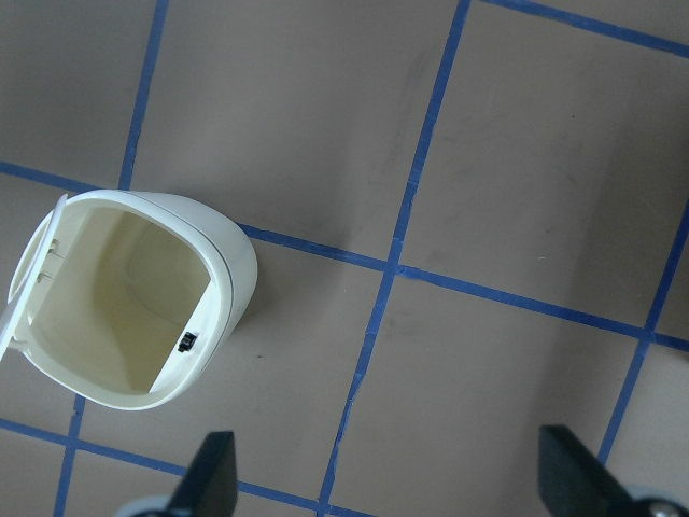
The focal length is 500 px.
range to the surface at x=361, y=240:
0.44 m
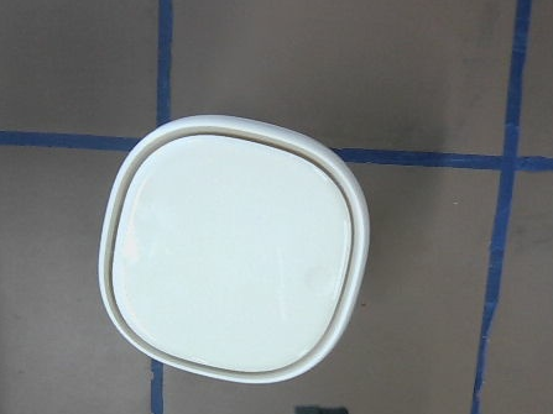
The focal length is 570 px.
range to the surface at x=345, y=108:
0.40 m
